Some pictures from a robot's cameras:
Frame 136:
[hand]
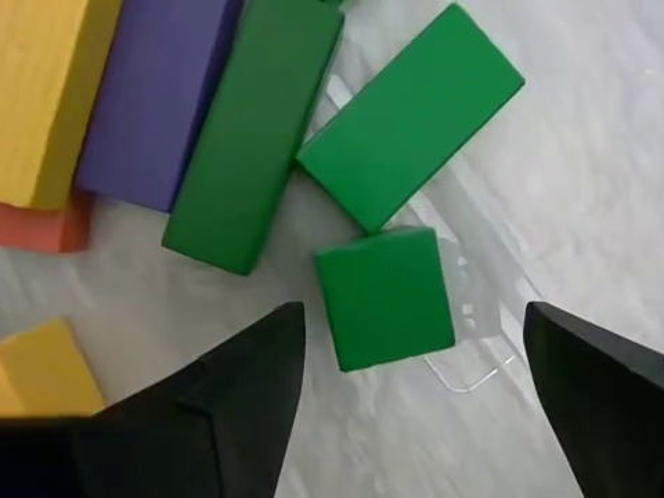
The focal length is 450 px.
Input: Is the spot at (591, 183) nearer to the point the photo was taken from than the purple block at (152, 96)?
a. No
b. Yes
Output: a
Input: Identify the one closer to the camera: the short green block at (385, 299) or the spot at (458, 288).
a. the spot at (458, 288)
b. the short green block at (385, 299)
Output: b
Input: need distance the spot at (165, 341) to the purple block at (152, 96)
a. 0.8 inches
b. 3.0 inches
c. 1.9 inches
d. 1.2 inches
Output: b
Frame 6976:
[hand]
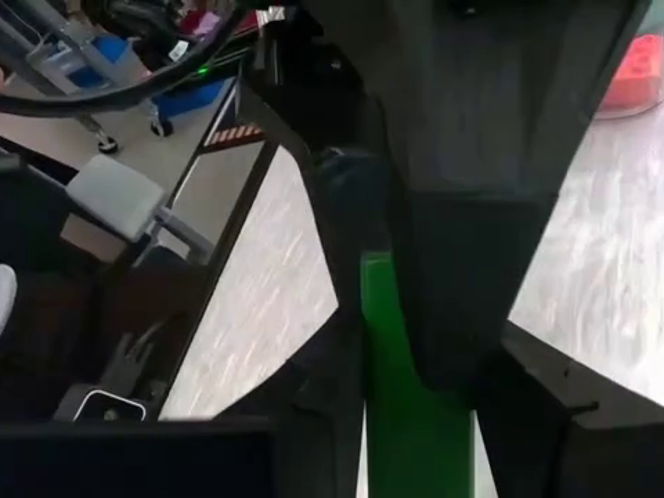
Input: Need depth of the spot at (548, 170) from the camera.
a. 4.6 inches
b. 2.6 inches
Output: b
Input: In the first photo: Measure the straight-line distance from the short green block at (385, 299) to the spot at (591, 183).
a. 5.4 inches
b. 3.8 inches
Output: b
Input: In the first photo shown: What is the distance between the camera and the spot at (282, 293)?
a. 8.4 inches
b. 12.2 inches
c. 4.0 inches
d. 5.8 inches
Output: d
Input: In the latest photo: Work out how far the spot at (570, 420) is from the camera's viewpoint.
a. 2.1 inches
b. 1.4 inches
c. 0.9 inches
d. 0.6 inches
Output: a
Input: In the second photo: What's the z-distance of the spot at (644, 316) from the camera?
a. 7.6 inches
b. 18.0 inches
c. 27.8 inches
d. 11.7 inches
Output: a
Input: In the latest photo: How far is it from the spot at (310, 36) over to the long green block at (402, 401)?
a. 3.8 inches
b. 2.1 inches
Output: a
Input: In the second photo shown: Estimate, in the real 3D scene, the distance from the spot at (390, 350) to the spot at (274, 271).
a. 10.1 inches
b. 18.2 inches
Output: a
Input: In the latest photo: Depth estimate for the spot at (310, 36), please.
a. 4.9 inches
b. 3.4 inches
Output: a
